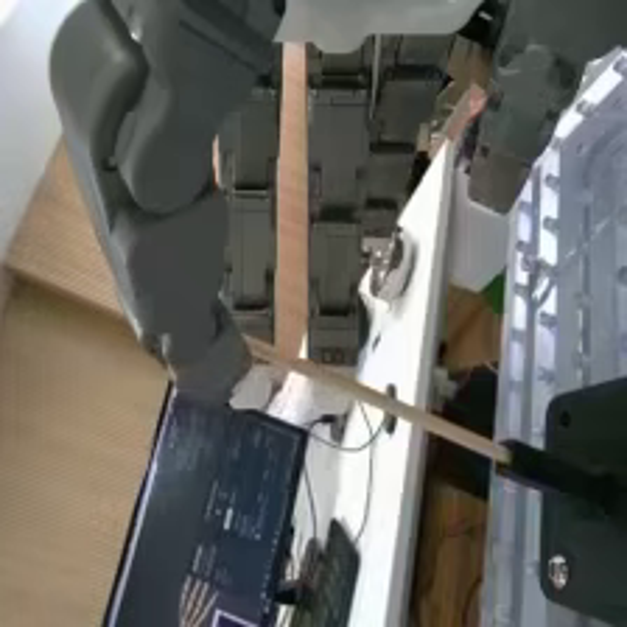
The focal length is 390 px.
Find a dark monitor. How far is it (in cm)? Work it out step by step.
Location: (208, 544)
Edges: (138, 509), (288, 542)
Apparent span = sqrt((288 - 138)^2 + (542 - 509)^2) = 154 px
Physical span: about 31.8 cm
Distance = focal length * physical span / apparent span = 390 * 31.8 / 154 = 80.5 cm
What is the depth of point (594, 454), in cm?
15.9
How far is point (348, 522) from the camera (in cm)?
67.2
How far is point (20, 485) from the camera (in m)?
2.21
